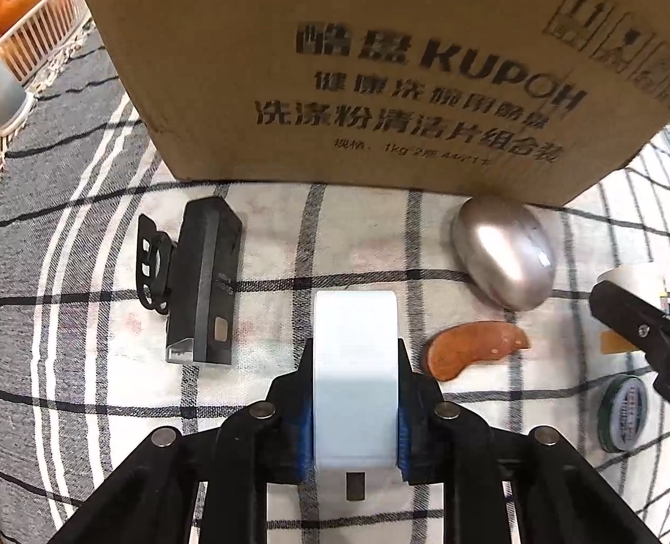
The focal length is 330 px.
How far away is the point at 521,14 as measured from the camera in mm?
58

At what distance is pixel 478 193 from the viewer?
16.1 centimetres

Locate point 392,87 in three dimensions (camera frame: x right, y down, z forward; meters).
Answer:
(0.018, -0.060, 0.094)

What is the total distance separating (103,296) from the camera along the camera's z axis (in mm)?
140

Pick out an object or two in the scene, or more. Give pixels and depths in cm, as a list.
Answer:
- black bike light [202, 281]: 12.0 cm
- cardboard box [358, 41]: 7.7 cm
- white plastic block [355, 373]: 8.8 cm

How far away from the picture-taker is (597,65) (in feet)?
0.213

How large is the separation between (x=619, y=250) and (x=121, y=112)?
0.363 m

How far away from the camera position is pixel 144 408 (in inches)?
4.99

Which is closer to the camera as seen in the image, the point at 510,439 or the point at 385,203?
the point at 510,439

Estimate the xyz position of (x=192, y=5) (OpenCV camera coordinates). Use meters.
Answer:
(-0.040, -0.071, 0.061)

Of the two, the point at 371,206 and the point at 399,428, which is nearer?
the point at 399,428

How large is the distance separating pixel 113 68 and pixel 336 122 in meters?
0.227

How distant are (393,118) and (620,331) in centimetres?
12.7

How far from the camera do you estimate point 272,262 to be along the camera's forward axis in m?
0.151

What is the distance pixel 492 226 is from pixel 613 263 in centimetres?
12.4

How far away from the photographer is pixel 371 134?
0.121 meters

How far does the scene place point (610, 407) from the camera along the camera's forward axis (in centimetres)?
12.3

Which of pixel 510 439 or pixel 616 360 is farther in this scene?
pixel 616 360
